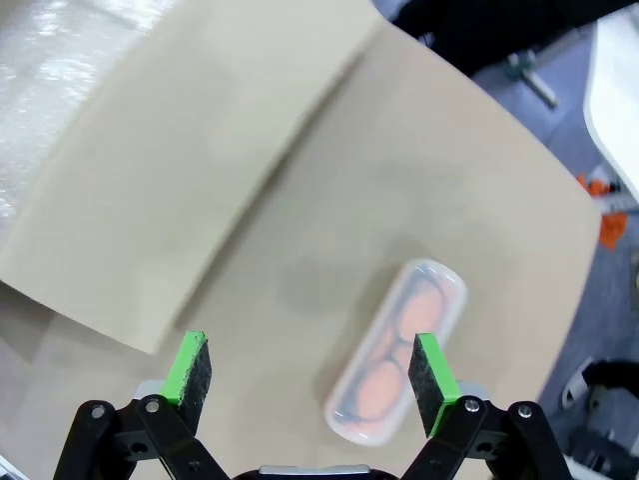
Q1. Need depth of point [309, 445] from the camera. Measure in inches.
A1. Approximately 11.0 inches.

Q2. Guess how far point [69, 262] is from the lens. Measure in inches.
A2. Roughly 6.9 inches from the viewpoint.

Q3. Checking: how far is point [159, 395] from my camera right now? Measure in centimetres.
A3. Point [159, 395] sits about 9.2 centimetres away.

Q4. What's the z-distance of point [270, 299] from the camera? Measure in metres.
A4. That's 0.279 metres.

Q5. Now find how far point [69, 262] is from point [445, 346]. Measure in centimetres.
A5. Estimated: 30.1 centimetres.

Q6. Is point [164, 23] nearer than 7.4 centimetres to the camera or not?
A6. no

